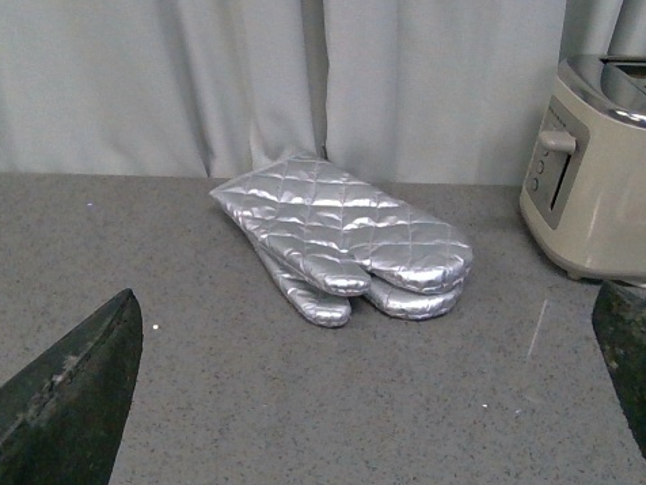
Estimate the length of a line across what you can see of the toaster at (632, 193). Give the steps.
Actual span ≈ 22.9 cm
Edges: (632, 57), (632, 281)
Span in pixels = 281 − 57 = 224 px
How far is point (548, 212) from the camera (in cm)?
54.5
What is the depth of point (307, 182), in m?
0.614
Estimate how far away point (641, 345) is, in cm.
8.5
